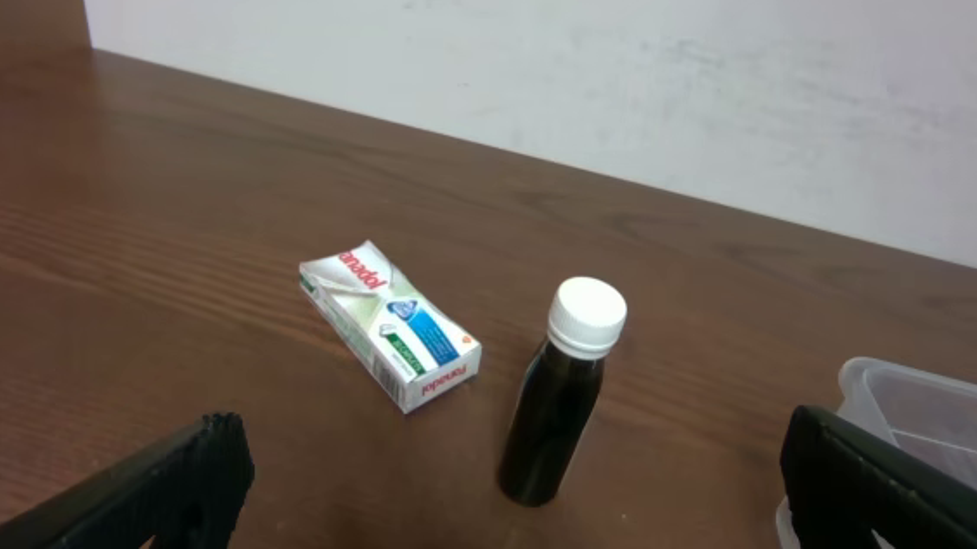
**Question:** If a cloth were dragged sideways across the view toward the right, which would be the final one it met, the white cap at pixel (589, 303) or the smooth white Panadol packet at pixel (416, 350)?
**Answer:** The white cap.

**Question:** If an outpainting tool extended the scene outward past the white cap at pixel (589, 303), away from the smooth white Panadol packet at pixel (416, 350), which border would grow, left or right?
**Answer:** Right.

